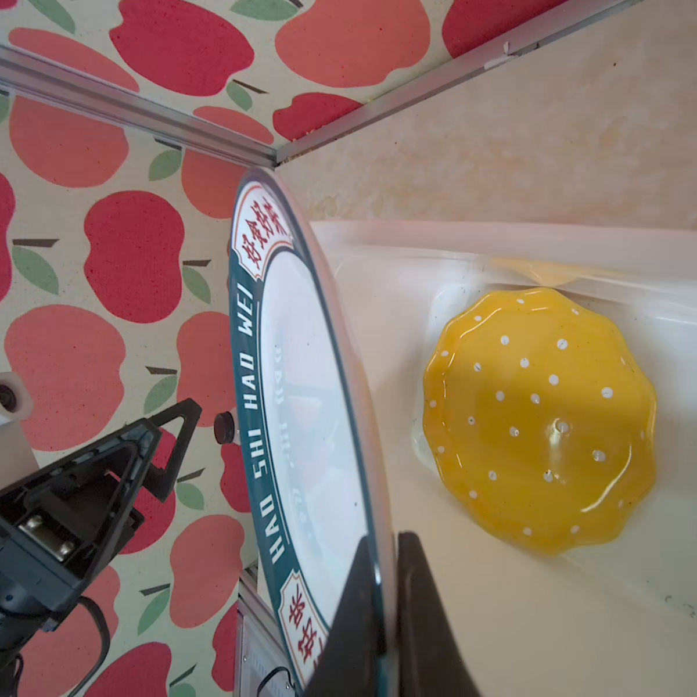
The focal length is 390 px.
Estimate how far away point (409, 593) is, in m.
0.074
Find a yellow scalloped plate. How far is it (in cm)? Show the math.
Location: (538, 388)
Edge pixels: (423, 419), (654, 422)
Apparent size = √((654 − 423)² + (422 − 419)²) = 231 px
True size ≈ 18.1 cm
Depth = focal length × true size ÷ apparent size = 390 × 18.1 ÷ 231 = 30.6 cm
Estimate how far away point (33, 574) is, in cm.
20.8
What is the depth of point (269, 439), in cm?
19.9
